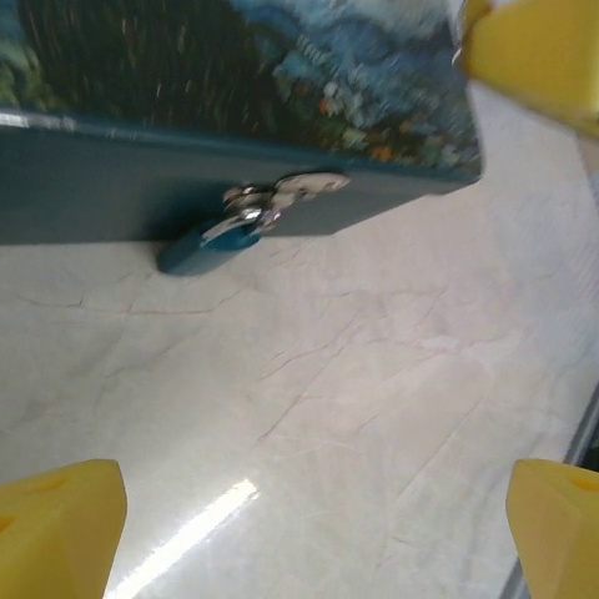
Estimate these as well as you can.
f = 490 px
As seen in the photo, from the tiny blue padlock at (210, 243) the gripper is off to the right.
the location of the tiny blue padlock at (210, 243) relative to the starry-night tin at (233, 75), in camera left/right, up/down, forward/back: 1.5cm left, 2.9cm down and 4.8cm forward
